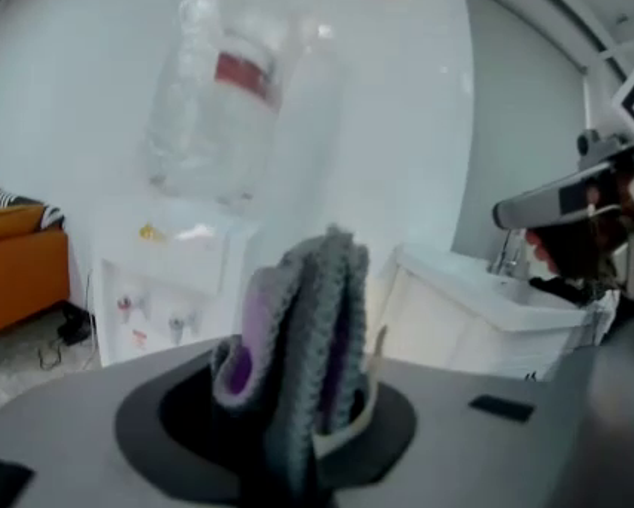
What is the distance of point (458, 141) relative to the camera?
0.83 meters

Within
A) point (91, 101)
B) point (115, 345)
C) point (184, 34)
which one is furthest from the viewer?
point (91, 101)

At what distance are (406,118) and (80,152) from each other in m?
1.52

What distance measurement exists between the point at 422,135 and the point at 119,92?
53.40 inches

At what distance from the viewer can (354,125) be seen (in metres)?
0.78

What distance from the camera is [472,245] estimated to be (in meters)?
0.98

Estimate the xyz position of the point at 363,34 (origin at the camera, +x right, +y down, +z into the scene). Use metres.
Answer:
(0.242, -0.873, 0.681)

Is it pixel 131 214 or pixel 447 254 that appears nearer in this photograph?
pixel 131 214

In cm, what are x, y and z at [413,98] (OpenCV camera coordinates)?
(41.6, -59.9, 77.1)

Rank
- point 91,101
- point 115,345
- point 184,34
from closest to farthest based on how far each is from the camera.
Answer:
point 184,34 < point 115,345 < point 91,101

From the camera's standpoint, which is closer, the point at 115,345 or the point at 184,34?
the point at 184,34

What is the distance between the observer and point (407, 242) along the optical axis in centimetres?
90.8

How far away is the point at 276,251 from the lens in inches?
34.19

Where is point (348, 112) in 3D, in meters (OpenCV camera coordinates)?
(0.138, -0.528, 0.760)

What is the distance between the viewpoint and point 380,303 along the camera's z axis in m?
0.96

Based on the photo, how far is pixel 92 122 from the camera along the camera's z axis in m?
0.62

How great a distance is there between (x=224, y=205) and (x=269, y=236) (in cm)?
44.6

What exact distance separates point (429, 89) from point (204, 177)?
95.9 centimetres

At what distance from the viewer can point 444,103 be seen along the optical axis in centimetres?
78.6

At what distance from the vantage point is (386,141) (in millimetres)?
803

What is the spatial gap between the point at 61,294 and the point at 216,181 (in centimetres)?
127.9

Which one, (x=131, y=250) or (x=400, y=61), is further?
(x=400, y=61)

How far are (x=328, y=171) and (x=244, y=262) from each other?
59.8 cm
